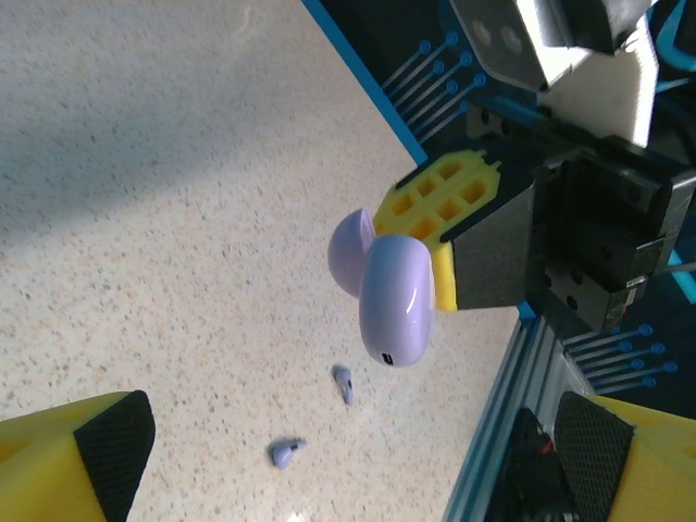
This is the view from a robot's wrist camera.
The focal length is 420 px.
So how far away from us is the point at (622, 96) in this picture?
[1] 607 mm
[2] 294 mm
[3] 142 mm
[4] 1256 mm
[3]
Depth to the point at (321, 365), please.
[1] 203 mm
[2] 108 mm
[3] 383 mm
[3]
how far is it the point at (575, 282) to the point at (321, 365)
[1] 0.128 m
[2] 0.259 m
[2]
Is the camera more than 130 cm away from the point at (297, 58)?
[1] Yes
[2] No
[2]
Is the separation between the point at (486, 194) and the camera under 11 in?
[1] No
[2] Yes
[2]
